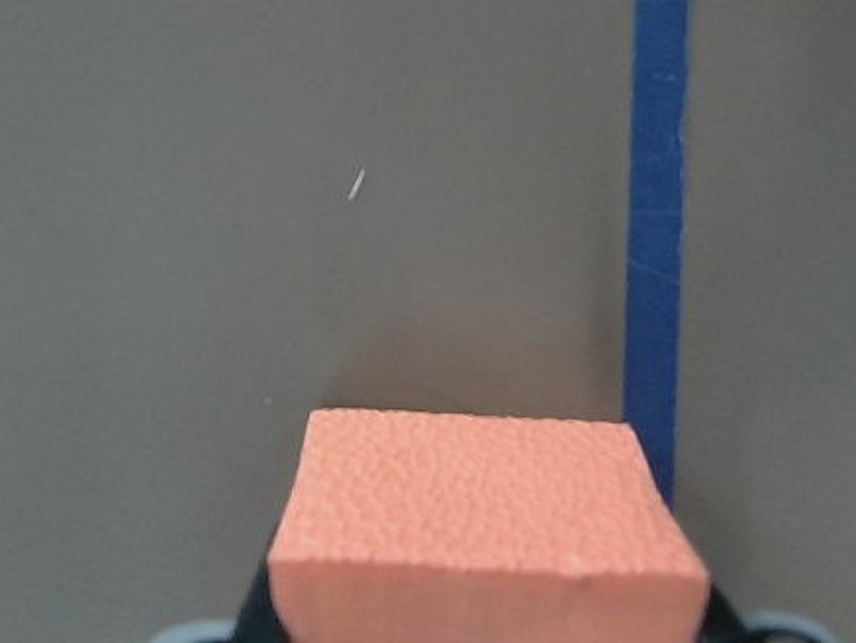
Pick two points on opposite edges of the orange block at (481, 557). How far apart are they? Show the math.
Actual size ≈ 5.5 cm
Endpoints: (269, 557), (696, 557)
Size in the image = 696 − 269 = 427 px
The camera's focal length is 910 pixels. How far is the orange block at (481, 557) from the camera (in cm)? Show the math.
Distance from the camera = focal length × actual size / size in the image = 910 × 5.5 / 427 = 11.7 cm
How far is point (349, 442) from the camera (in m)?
0.15
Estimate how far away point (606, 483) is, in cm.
13.9
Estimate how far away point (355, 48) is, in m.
0.17
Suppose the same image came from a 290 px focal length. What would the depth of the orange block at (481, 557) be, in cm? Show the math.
Distance from the camera = focal length × actual size / size in the image = 290 × 5.5 / 427 = 3.7 cm
